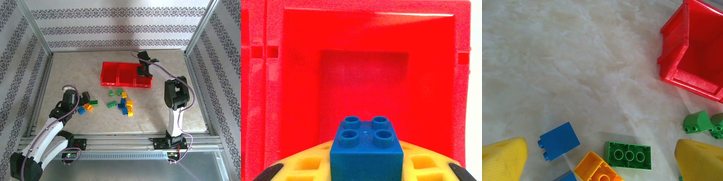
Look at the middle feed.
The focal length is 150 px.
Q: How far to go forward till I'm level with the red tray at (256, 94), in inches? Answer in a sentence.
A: The red tray at (256, 94) lies ahead of the gripper tips, along the gripper axis, by 0.4 inches.
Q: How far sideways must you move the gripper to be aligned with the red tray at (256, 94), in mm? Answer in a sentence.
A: Measured sideways from the fingers, the position of the red tray at (256, 94) is 63 millimetres to the left.
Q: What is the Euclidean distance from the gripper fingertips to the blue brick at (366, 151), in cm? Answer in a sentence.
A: The blue brick at (366, 151) sits 3.3 centimetres from the gripper's fingertips.
